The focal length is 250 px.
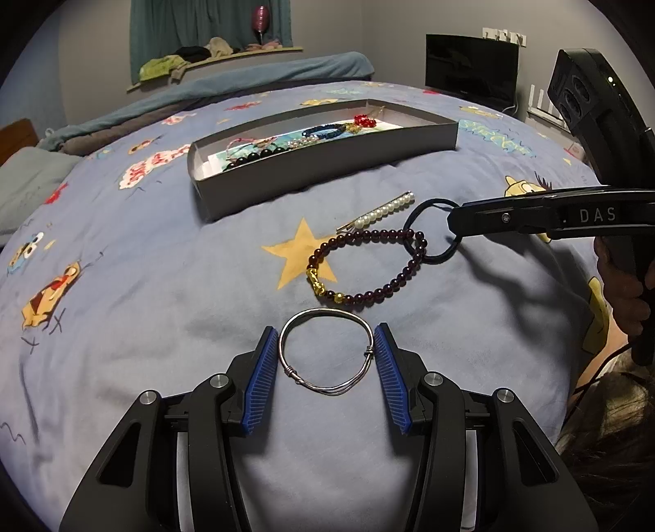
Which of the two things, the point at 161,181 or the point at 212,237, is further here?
the point at 161,181

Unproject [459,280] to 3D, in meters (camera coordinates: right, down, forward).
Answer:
(0.077, 0.006, 0.132)

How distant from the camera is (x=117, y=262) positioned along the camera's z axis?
0.495 ft

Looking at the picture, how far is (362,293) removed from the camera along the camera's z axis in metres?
0.132

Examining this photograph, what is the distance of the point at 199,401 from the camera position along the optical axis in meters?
0.063

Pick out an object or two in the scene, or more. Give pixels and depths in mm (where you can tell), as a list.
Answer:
- pearl hair clip (383, 213): 167 mm
- silver bangle (328, 312)
- dark screen (471, 66)
- dark red bead bracelet (369, 234)

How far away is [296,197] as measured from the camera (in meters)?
0.186

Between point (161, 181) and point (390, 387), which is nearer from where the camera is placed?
point (390, 387)

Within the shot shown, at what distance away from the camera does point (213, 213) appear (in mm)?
174

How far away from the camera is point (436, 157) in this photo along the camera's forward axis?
0.743 ft

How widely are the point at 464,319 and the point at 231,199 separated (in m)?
0.174

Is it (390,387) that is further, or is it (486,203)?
(486,203)

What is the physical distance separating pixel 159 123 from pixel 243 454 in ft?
3.486

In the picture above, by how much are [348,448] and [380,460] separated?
14 millimetres

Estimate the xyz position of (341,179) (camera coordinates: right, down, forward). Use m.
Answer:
(0.012, -0.077, 0.203)

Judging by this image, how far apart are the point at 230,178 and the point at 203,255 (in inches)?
2.39

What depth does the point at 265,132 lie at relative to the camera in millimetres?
317

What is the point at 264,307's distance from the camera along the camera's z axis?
0.125 meters
